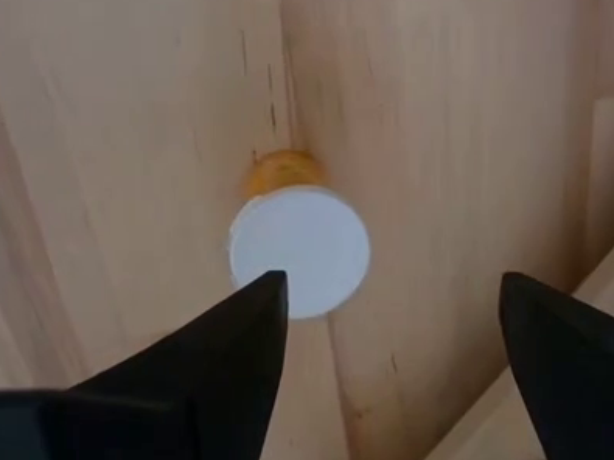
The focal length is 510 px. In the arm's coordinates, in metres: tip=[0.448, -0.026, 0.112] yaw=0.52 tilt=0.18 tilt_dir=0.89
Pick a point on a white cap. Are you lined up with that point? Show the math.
White cap: at (297, 246)
Going straight down, the gripper lands at: (361, 225)
Gap right in the picture ≈ -0.020 m
Gap up in the picture ≈ -0.006 m
Picture right, in the arm's axes = (cos(yaw), sin(yaw)) = (cos(0.52), sin(0.52)) = (0.868, 0.497)
Picture up, in the arm's axes = (-sin(yaw), cos(yaw)) = (-0.497, 0.868)
Move = gap right × picture right + gap up × picture up = -0.020 × (0.868, 0.497) + (-0.006) × (-0.497, 0.868) = (-0.014, -0.015) m
Goal = tip + move = (0.448, -0.026) + (-0.014, -0.015) = (0.434, -0.041) m
Length of the move = √((-0.014)² + (-0.015)²) = 0.021 m
Lined up (within 0.02 m)? 0.021 ≥ 0.02, so no
